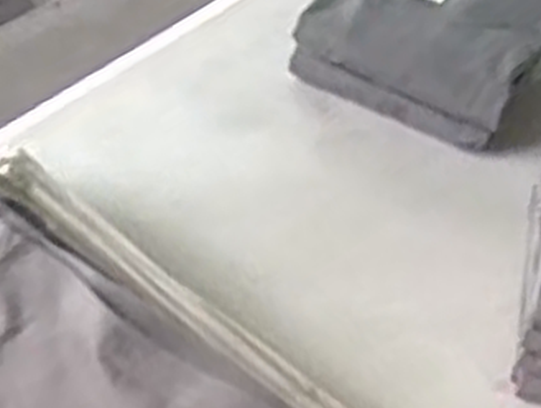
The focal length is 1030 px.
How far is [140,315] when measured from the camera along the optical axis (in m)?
0.616

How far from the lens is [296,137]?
81.9 cm

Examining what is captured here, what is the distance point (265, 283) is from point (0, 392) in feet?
0.678

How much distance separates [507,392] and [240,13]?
0.430m

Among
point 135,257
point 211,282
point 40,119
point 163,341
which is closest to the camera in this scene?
point 163,341

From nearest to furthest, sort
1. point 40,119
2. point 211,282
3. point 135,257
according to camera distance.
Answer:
point 135,257, point 211,282, point 40,119

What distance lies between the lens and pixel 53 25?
2.122 meters

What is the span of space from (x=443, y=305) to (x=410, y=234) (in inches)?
2.43

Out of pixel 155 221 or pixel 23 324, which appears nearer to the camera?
pixel 23 324

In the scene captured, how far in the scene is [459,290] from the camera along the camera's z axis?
2.425 feet

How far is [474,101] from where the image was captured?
0.800 meters

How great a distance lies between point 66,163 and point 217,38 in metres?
0.174

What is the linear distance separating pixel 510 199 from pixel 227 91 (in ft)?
0.825

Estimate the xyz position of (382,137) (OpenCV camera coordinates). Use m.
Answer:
(0.089, -0.053, 0.823)

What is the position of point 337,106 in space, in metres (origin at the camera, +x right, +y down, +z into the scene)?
(0.056, -0.081, 0.857)

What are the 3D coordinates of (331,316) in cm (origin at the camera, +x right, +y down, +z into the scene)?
(4.3, 8.0, 72.9)

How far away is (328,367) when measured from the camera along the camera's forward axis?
708mm

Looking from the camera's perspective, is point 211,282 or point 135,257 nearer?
point 135,257

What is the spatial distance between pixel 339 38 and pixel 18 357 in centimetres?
36.5

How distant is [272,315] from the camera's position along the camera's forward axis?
734 mm

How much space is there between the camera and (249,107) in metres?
0.850

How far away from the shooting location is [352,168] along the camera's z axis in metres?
0.796

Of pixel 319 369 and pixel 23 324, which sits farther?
pixel 319 369
